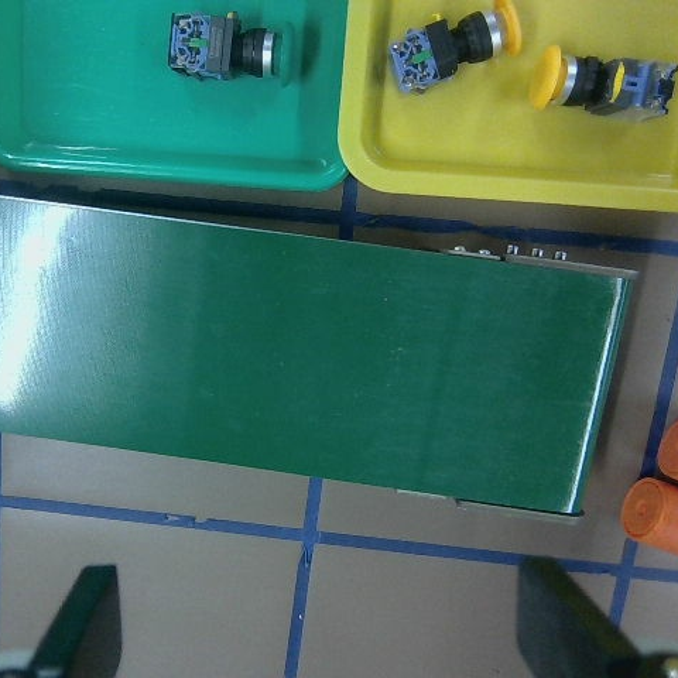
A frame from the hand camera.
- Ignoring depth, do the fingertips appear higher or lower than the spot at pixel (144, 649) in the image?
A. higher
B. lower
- A
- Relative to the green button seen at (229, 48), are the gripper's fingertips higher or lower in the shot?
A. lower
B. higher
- A
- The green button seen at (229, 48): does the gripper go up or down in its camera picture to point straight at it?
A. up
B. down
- A
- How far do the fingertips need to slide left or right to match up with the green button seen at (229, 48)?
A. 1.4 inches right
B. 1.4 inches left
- B
